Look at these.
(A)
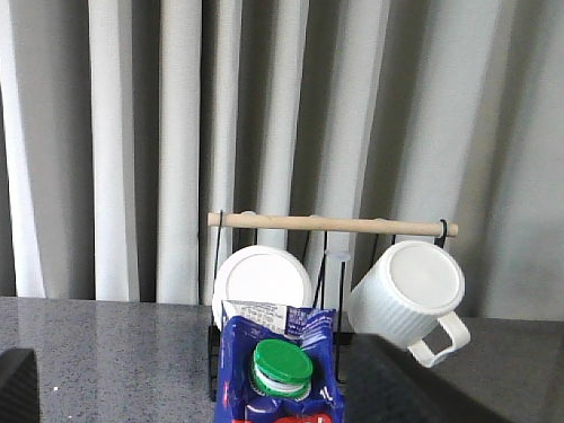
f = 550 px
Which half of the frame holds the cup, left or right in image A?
Right
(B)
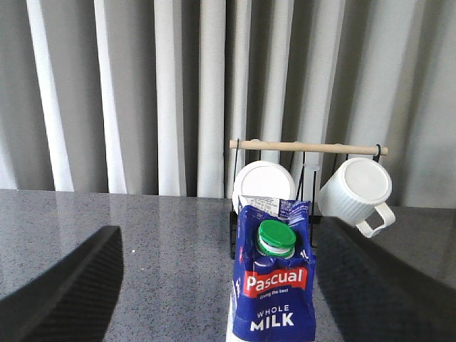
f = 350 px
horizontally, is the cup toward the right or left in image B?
Right
